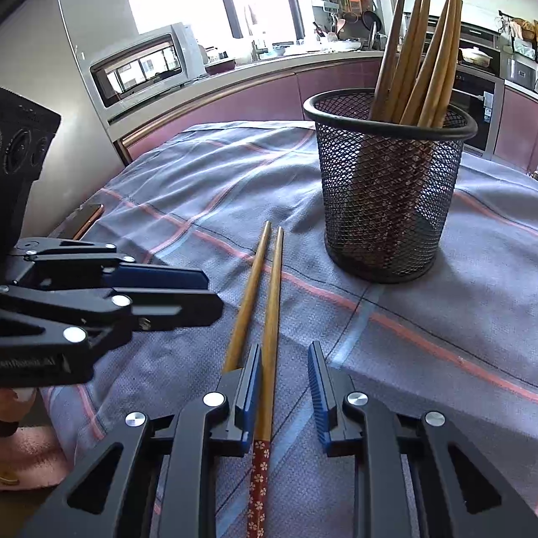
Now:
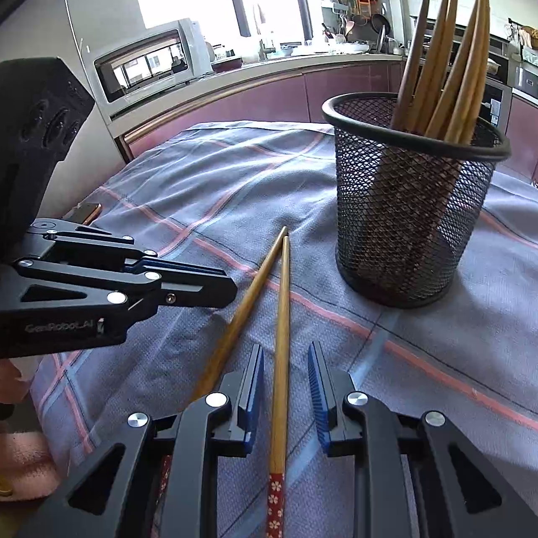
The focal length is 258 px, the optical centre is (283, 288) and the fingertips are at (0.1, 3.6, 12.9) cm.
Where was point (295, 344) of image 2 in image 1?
[288, 318]
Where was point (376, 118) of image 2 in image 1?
[356, 112]
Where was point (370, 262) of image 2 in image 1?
[355, 241]
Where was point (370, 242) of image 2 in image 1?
[354, 224]
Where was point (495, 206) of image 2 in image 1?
[479, 191]
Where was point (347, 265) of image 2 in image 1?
[334, 246]
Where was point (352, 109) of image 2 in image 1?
[333, 105]
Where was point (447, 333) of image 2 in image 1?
[432, 306]
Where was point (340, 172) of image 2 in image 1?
[323, 164]
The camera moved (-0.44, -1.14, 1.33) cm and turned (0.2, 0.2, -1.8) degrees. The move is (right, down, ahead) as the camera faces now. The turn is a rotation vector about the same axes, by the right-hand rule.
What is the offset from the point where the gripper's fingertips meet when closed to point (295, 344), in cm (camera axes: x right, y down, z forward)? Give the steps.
Match in image 1: (288, 318)
Lens distortion: small
With the camera's turn undone = (288, 318) rotated by (-0.2, -0.2, 1.8) degrees = (286, 319)
Shift in y = 319 - 344 = -25 px
Pixels from centre = 319 - 288 = 31 px
Depth = (focal length · move down - pixels from centre · move ahead) / shift = (258 · (-1.14) - 31 · 1.33) / (-25) = (-294.12 - 41.23) / (-25) = -335.35 / (-25) = 13.4 cm
Right of the camera = (x - centre x) · depth / focal length = (295 - 283) · 13.4 / 258 = 0.6 cm
Down from the camera = (y - centre y) · depth / focal length = (344 - 288) · 13.4 / 258 = 2.9 cm
From the fingertips = (right, down, depth) - fingertips = (0.6, 2.9, 13.4) - (0.1, 3.6, 12.9) = (0.5, -0.7, 0.5) cm
Between the fingers? maybe
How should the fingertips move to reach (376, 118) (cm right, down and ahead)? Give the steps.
Match in image 1: (356, 112)
Lens distortion: too large to triangulate
Estimated depth ≈ 11.7 cm
Right of the camera ≈ 5.3 cm
Down from the camera ≈ -9.8 cm
From the fingertips = (right, down, depth) - fingertips = (5.3, -9.8, 11.7) - (0.1, 3.6, 12.9) = (5.2, -13.4, -1.2) cm
Between the fingers? no
